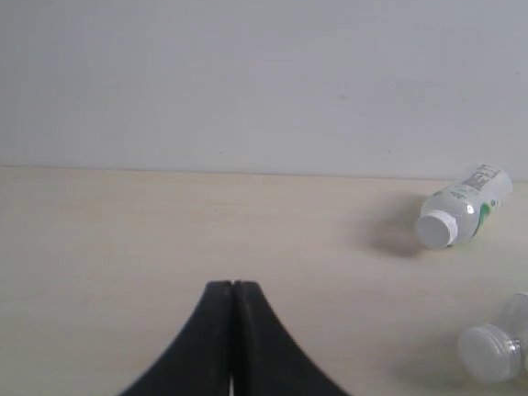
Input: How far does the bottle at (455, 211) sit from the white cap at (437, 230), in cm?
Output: Approx. 3.2cm.
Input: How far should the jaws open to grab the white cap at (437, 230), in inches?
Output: Approx. 1.6in.
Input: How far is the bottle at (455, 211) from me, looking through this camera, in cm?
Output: Approx. 49.8cm.
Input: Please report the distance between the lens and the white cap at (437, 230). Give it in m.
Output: Approx. 0.490m.
